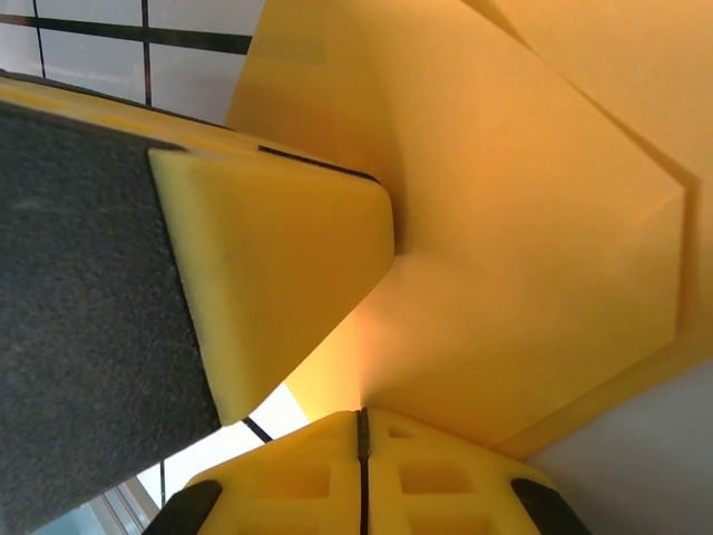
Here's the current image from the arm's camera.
In this image, the depth of the surface at [339, 450] is roughly three inches.
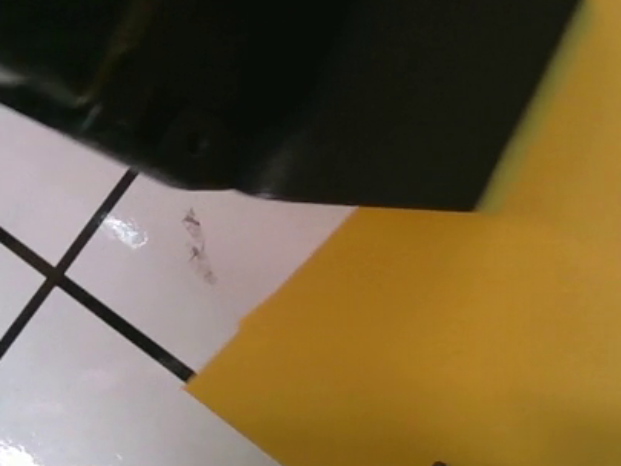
In this image, the depth of the surface at [201, 3] is roughly three inches.
